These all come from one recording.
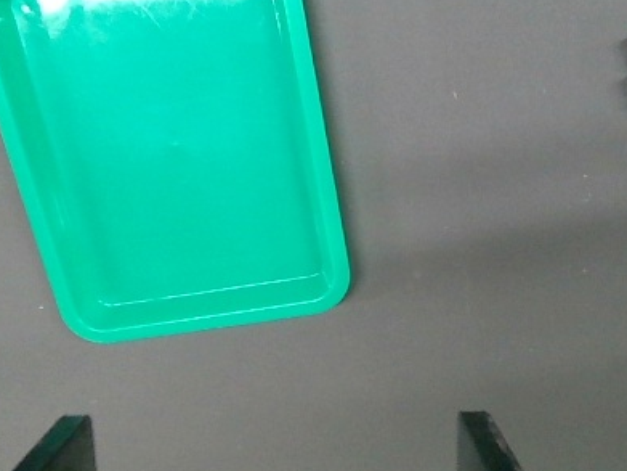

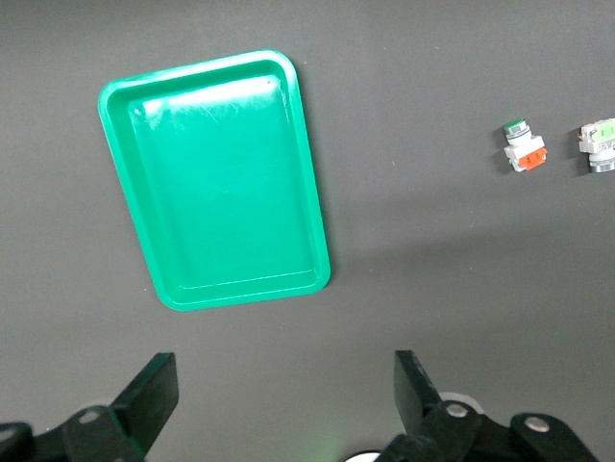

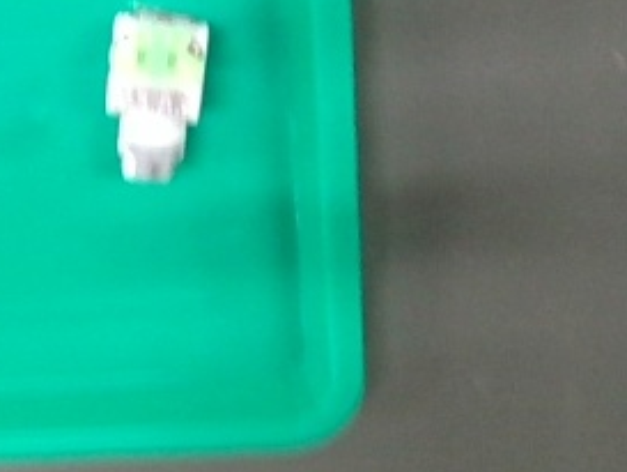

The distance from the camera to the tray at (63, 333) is 42 centimeters.
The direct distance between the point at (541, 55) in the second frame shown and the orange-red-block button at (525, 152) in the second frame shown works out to 12 centimeters.
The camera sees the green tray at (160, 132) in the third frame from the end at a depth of 53 centimeters.
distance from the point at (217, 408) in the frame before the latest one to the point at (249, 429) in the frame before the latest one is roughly 7 centimeters
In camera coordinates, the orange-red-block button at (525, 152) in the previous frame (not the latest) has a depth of 47 centimeters.
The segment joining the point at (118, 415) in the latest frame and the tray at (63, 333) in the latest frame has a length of 5 centimeters.
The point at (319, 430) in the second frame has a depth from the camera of 66 centimeters.
